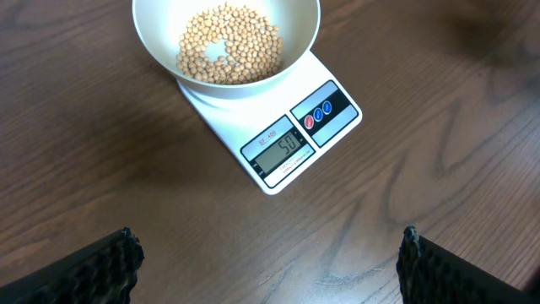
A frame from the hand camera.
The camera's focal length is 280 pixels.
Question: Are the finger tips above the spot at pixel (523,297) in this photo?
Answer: Yep

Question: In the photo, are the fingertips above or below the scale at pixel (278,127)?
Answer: Below

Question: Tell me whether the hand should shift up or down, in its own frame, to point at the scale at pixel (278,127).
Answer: Down

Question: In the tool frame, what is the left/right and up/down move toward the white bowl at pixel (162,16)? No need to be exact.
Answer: Left 11 cm / up 7 cm

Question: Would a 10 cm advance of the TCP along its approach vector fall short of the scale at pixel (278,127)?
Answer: Yep

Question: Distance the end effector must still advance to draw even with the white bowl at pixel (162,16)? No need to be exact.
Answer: About 23 cm

